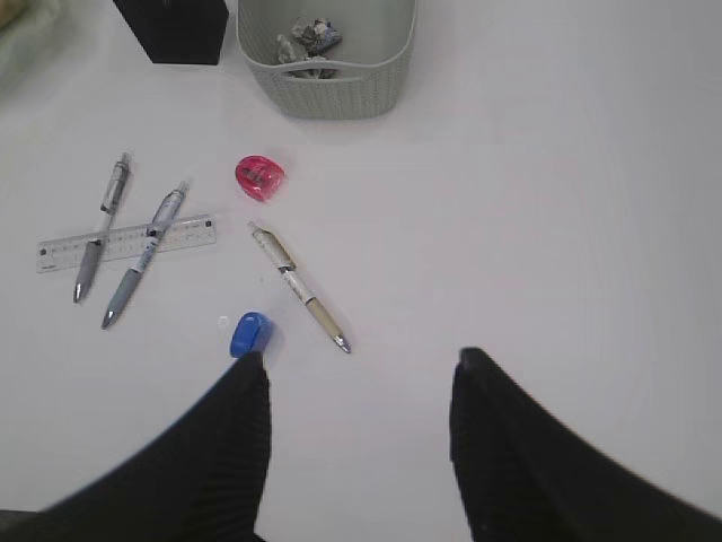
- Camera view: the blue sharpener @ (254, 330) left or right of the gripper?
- The answer is left.
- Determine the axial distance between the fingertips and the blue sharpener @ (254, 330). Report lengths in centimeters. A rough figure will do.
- 27 centimeters more.
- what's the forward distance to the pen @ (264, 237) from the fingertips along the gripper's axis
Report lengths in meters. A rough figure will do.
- 0.35 meters in the pointing direction.
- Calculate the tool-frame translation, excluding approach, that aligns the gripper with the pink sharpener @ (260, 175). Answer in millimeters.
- The in-plane displacement from the gripper axis to the pink sharpener @ (260, 175) amounts to 82 millimeters to the left and 75 millimeters down.
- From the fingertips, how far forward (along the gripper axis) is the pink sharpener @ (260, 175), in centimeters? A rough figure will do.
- Close to 39 centimeters.
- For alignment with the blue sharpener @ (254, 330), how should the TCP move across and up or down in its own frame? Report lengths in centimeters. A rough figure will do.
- The gripper should go 8 centimeters to the left and 16 centimeters down.
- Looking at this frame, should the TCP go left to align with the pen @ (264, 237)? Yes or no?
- yes
